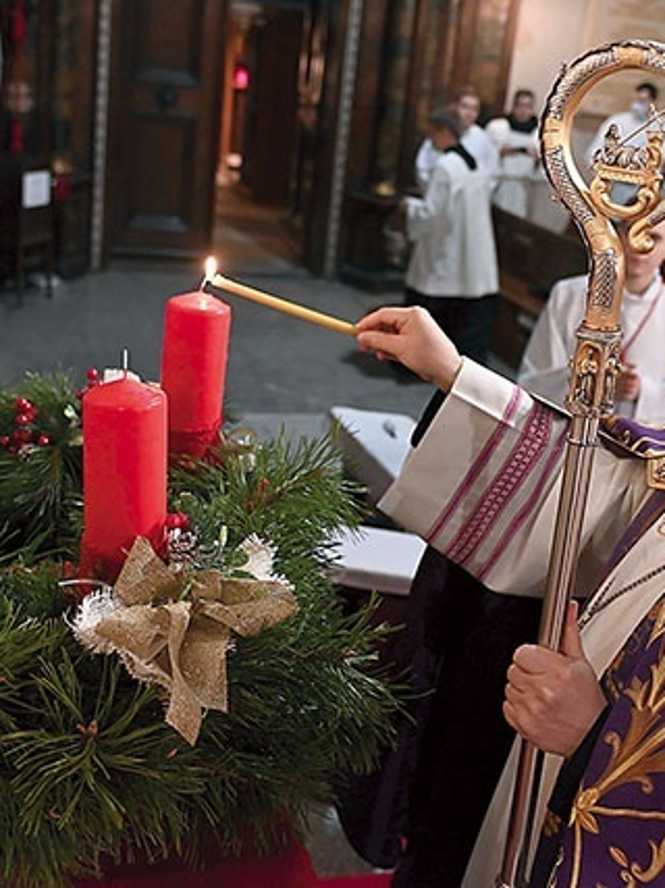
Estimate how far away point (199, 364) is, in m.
1.065
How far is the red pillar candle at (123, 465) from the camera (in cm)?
88.6
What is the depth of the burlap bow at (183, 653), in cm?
84.4
